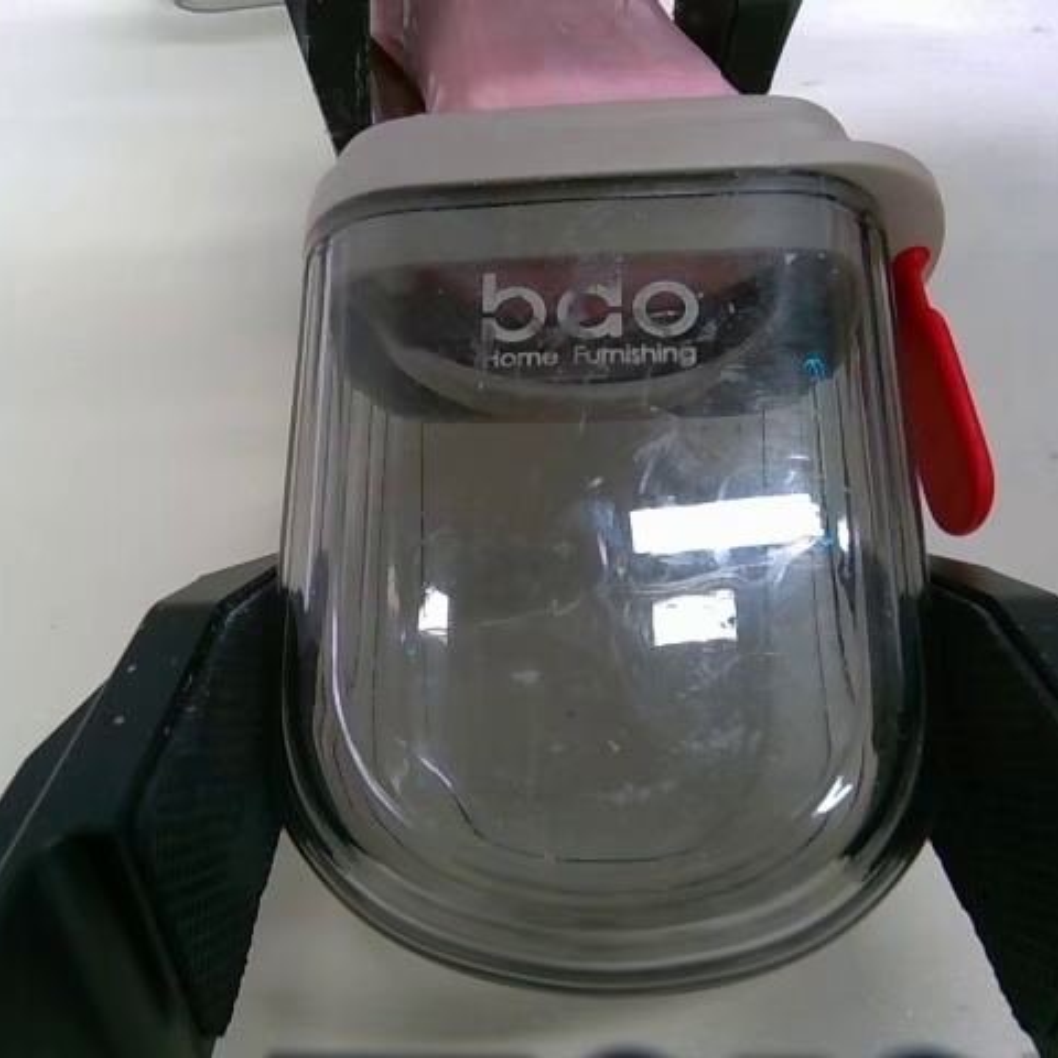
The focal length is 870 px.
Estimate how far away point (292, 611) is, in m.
0.088
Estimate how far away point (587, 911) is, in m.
0.076
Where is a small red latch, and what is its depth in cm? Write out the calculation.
Location: (944, 422)
Endpoints: (898, 256), (973, 532)
Span in pixels = sqrt((973 - 898)^2 + (532 - 256)^2) = 286 px
Physical span: about 3.3 cm
Depth = focal length * physical span / span in pixels = 870 * 3.3 / 286 = 10.0 cm
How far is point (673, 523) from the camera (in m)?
0.084
